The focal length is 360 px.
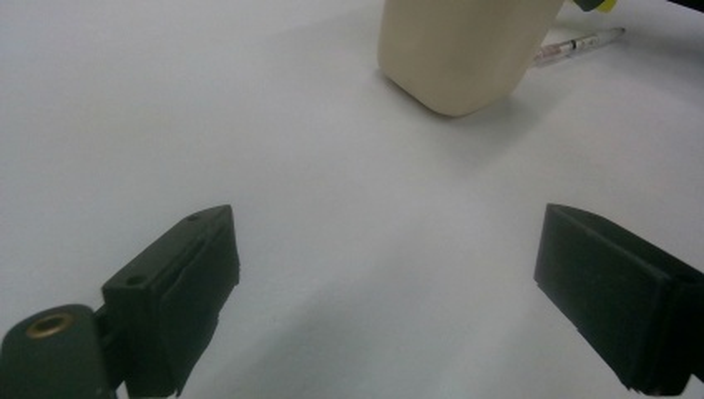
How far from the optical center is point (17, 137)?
17.8cm

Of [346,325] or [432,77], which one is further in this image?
[432,77]

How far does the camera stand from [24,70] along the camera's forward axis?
8.26 inches

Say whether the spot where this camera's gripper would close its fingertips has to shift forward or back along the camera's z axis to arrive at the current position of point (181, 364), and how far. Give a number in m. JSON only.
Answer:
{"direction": "back", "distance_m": 0.047}

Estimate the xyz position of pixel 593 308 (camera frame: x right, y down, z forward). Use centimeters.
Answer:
(5.1, 2.3, 7.6)

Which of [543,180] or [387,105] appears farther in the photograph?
[387,105]

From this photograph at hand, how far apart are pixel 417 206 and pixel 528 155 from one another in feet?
0.290

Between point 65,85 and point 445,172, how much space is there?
0.223m

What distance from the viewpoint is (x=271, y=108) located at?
0.216m

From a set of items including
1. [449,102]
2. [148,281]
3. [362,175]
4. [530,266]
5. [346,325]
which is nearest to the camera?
[148,281]

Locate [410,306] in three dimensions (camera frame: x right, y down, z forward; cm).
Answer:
(2.4, 4.4, 14.7)

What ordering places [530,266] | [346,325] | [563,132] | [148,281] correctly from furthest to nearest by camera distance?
[563,132]
[530,266]
[346,325]
[148,281]

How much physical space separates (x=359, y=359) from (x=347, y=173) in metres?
0.093

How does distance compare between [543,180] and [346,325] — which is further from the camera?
[543,180]

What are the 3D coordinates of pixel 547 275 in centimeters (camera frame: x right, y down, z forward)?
(4.9, 1.9, 9.1)

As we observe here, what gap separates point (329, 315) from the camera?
141mm

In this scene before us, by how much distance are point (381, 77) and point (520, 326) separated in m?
0.180

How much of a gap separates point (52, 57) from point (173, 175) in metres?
0.133

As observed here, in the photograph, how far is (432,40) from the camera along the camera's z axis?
0.645 ft

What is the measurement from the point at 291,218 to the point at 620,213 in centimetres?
17.8

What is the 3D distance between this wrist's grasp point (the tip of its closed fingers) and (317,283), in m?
0.051

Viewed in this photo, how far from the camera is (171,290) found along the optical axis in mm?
65

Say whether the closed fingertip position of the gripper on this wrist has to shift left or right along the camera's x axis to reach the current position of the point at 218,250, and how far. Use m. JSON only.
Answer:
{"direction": "left", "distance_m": 0.040}

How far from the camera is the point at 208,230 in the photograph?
0.080 meters

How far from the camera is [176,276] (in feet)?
0.219

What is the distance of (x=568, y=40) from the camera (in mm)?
333

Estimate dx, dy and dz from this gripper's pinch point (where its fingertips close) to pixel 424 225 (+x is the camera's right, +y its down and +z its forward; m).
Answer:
(0.025, 0.005, 0.061)
